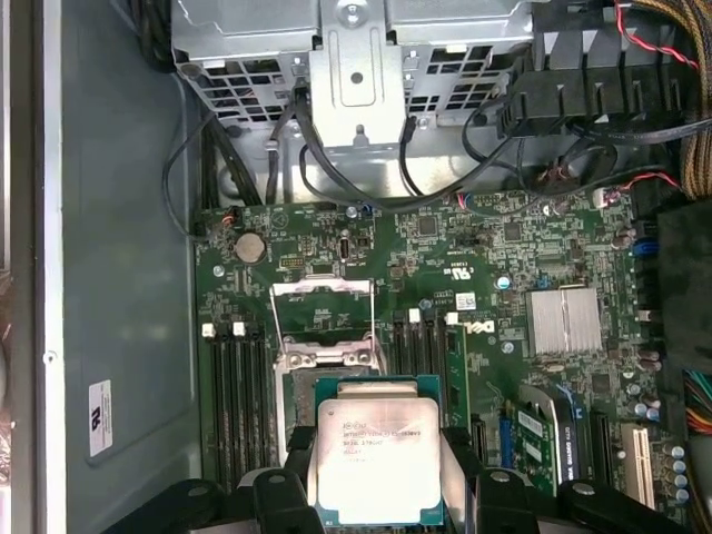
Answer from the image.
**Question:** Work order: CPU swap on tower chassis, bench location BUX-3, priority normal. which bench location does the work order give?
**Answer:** BUX-3

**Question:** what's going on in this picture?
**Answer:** A gripper is holding a processor above a green motherboard inside an open computer case, with the socket's metal frame visible just behind it.

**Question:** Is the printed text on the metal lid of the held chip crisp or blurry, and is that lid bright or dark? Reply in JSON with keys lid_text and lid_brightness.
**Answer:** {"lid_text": "blurry", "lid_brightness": "bright"}

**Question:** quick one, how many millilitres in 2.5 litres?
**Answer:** 2.5 litres is 2500 millilitres.

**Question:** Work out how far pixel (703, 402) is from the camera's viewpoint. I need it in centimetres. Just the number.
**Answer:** 26.4

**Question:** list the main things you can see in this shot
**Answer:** A processor held by black gripper fingers, a green motherboard, an open CPU socket, memory slots, a silver heatsink, a coin cell battery, cables and a metal case.

